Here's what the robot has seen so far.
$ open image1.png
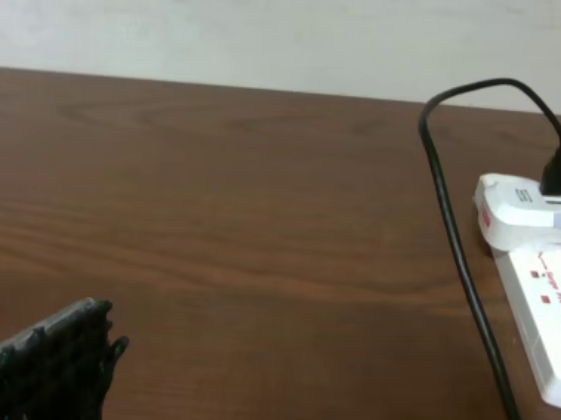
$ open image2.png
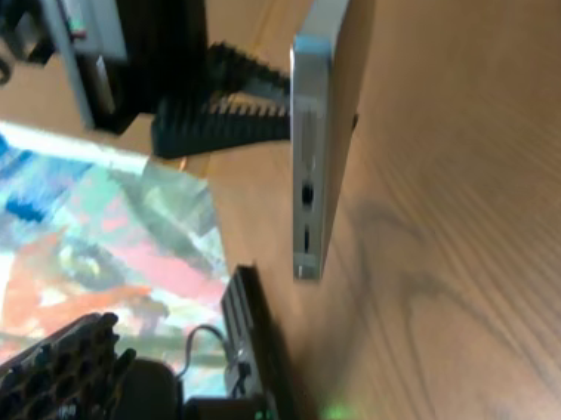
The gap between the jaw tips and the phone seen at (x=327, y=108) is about 4.8 cm.
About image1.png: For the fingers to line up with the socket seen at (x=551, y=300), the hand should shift 13.4 cm right.
